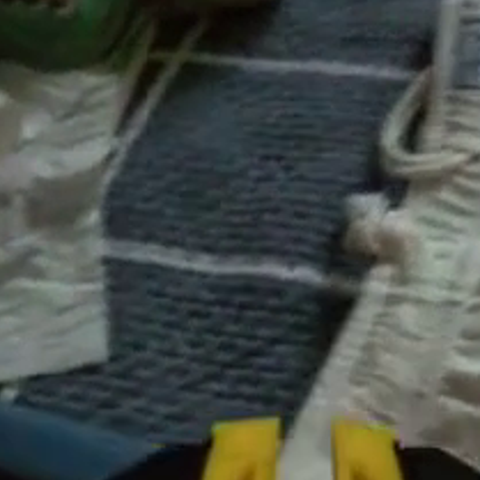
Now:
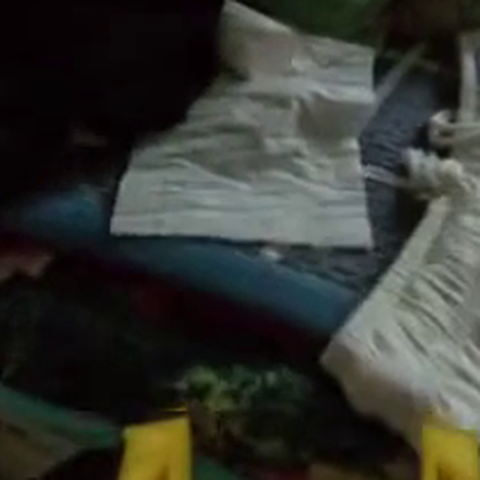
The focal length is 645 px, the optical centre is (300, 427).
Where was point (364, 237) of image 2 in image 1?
[98, 349]
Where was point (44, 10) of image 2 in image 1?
out of view
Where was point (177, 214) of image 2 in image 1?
out of view
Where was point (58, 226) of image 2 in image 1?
out of view
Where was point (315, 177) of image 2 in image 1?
[55, 275]
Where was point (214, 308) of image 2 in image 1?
out of view
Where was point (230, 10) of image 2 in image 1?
out of view
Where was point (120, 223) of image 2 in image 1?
out of view
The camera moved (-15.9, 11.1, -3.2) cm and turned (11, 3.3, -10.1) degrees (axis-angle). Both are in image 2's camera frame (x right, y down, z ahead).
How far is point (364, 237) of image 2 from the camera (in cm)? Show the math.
Match in image 1: (98, 349)
Lens distortion: too large to triangulate
Depth ≈ 36.2 cm
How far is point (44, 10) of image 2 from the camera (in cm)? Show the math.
Match in image 1: out of view, so can't triangulate
Depth ≈ 36.7 cm
